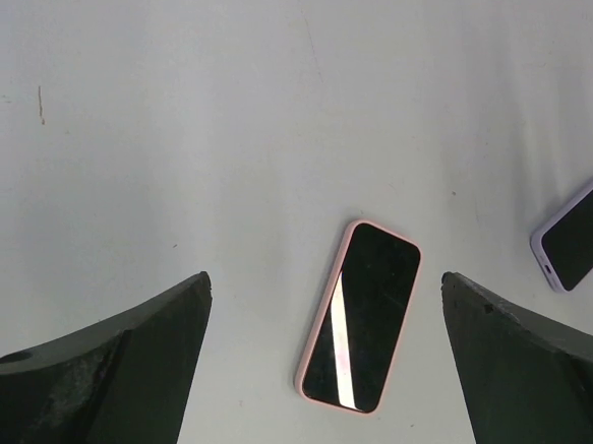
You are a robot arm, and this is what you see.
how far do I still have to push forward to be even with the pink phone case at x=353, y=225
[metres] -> 0.13 metres in the pointing direction.
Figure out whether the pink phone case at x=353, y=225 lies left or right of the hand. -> Right for the pink phone case at x=353, y=225.
